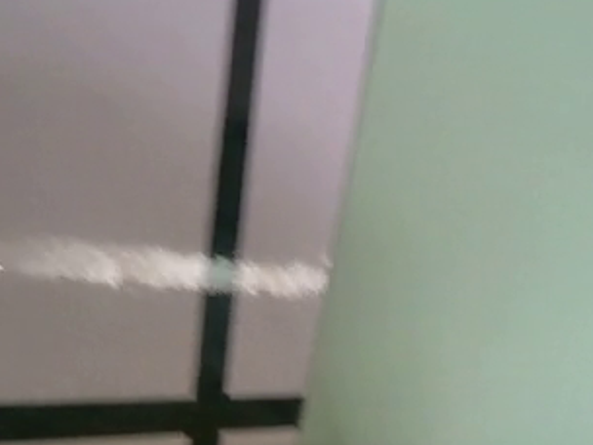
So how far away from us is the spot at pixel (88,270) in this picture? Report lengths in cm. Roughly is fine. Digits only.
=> 8
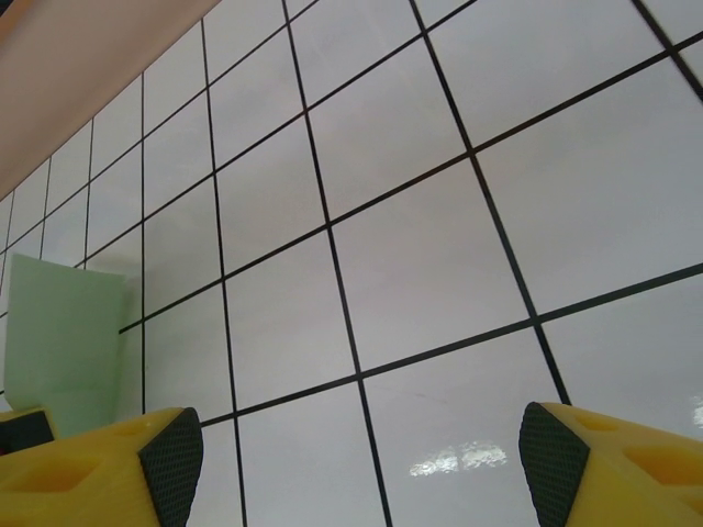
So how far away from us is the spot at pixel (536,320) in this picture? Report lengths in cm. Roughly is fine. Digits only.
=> 20
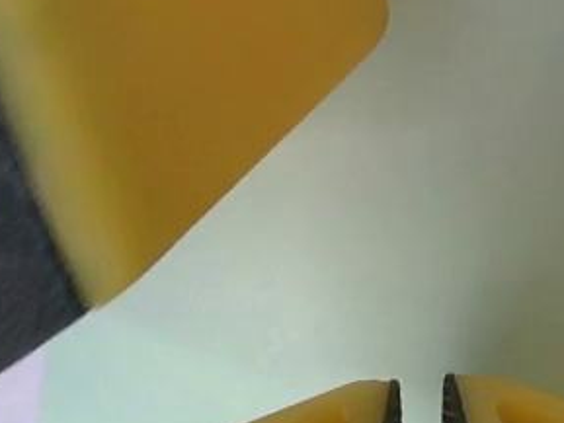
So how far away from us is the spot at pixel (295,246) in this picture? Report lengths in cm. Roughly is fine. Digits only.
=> 15
